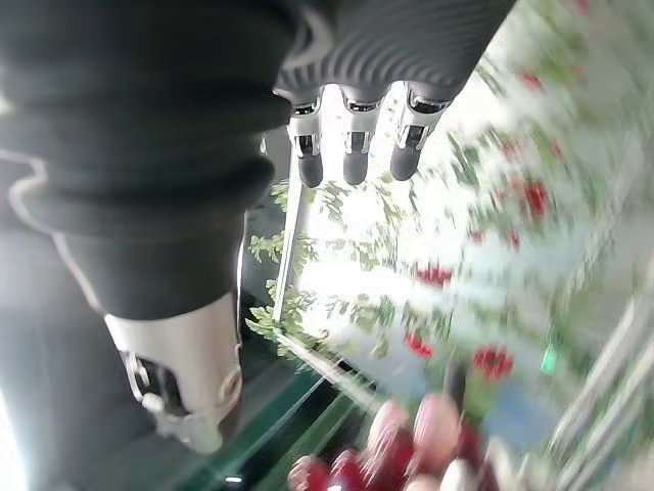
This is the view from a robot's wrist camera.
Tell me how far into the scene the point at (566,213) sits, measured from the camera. Looks like 7.6 inches.
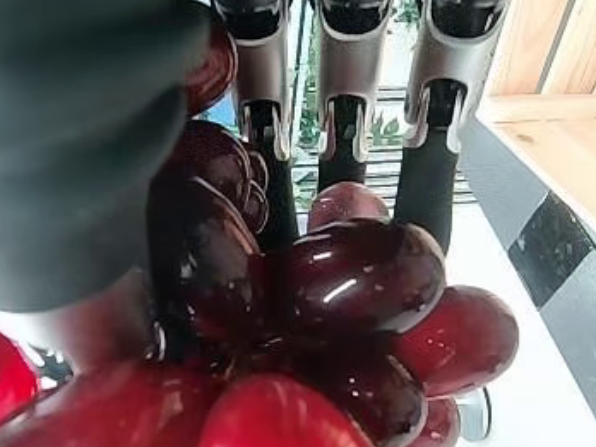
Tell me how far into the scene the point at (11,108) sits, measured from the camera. Looks like 1.9 inches.
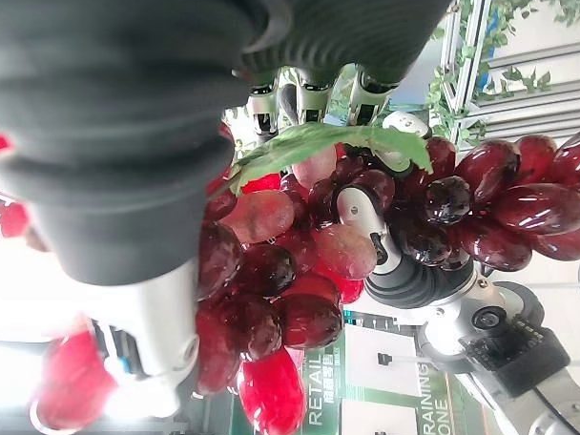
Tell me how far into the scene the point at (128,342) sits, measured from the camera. Looks like 2.8 inches.
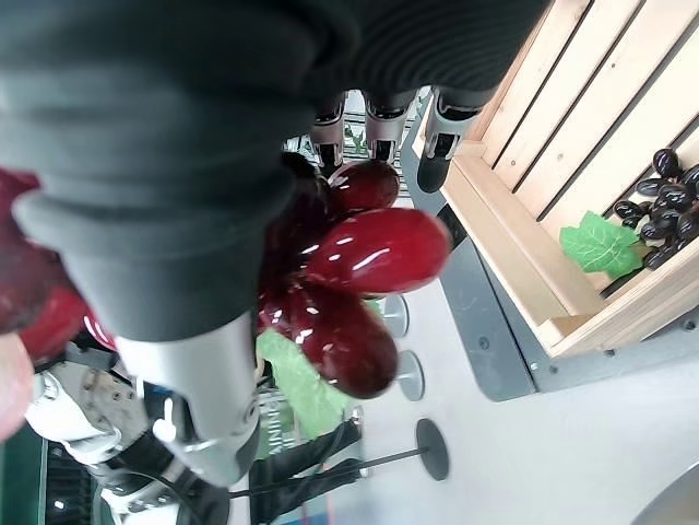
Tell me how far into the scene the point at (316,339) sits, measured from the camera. Looks like 4.7 inches.
